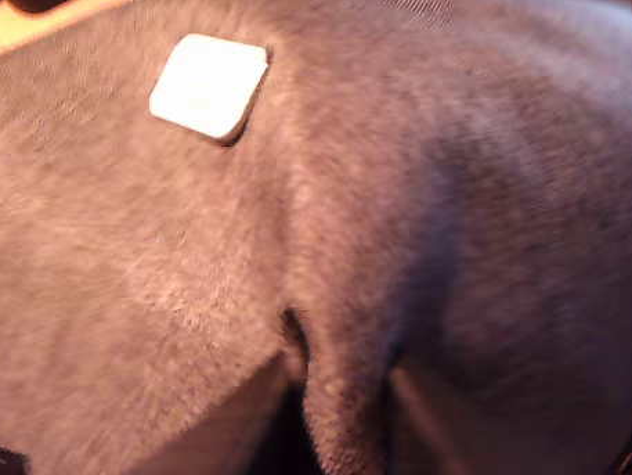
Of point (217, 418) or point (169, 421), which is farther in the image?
point (169, 421)

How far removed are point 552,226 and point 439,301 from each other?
3.7cm

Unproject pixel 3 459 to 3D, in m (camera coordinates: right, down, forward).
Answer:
(-0.086, 0.061, 0.176)

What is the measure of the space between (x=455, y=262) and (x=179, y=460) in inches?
2.81

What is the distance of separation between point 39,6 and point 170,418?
60.9cm

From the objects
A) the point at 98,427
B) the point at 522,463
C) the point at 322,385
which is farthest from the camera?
the point at 98,427

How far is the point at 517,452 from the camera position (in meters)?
0.087

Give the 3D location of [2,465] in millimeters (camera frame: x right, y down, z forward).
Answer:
(-86, 62, 174)

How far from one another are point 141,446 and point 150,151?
83 millimetres

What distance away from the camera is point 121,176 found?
0.620 ft

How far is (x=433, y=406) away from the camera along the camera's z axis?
0.102 metres

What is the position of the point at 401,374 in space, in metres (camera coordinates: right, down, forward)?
(0.016, 0.025, 0.116)

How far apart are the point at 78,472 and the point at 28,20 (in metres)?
0.592

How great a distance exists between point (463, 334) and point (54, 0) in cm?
65.1

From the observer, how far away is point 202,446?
89mm

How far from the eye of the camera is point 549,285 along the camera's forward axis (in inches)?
5.57

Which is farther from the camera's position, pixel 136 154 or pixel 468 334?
pixel 136 154

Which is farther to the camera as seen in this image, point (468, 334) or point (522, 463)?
point (468, 334)

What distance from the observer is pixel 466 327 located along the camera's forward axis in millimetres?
132

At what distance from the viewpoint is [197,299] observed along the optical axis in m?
0.155

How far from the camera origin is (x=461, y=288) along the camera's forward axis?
13.3cm

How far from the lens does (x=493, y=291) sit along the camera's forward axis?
5.31 inches

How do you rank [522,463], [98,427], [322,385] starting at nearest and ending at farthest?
1. [522,463]
2. [322,385]
3. [98,427]
